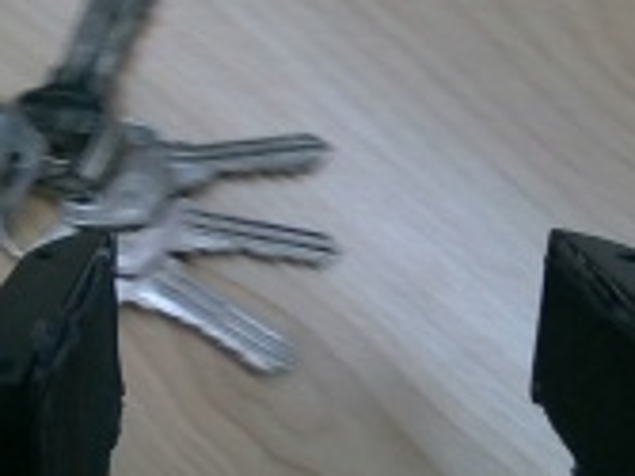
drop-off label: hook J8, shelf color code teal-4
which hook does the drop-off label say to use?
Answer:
the label says to use hook J8.
Tell me the distance between the camera and the spot at pixel <47, 329>. [cm] A rough figure will do.
Answer:
7 centimetres
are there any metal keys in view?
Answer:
yes, there's a bunch of metal keys on the left side.
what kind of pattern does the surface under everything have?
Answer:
it has a light wood grain pattern with soft streaks running diagonally.
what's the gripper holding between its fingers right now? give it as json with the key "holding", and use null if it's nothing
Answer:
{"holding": null}
